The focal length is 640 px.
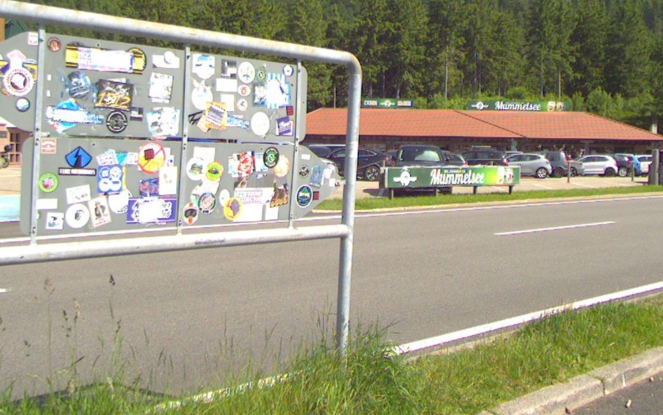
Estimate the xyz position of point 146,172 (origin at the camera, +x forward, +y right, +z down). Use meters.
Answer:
(2.44, -0.72, -0.13)

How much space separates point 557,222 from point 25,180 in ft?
38.8

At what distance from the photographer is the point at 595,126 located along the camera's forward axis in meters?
68.3

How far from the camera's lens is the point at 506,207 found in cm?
1536

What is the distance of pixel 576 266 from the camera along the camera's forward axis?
8108 millimetres

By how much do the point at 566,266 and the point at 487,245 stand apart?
1.47 metres

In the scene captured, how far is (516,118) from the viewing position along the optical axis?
226ft

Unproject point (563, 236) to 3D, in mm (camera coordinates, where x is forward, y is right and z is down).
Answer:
(10834, 3730, 427)

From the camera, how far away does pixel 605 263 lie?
8.31 meters

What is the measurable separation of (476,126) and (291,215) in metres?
65.5

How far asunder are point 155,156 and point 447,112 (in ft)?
224

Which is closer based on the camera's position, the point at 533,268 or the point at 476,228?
the point at 533,268

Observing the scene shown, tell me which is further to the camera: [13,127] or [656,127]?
[656,127]

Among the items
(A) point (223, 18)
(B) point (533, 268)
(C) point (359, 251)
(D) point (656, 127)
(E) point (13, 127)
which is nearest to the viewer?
(E) point (13, 127)

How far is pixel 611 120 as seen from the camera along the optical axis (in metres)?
69.7

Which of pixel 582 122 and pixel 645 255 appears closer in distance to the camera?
pixel 645 255

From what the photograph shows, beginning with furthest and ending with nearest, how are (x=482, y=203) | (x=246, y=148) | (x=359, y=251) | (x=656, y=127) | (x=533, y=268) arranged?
(x=656, y=127) → (x=482, y=203) → (x=359, y=251) → (x=533, y=268) → (x=246, y=148)

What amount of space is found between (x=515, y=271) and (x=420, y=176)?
9.70 m

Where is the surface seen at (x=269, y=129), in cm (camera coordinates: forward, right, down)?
(283, -28, -33)

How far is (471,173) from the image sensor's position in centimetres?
1886

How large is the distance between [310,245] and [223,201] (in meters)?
6.53

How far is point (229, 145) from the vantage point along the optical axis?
2.68m

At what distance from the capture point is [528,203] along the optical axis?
16.7m
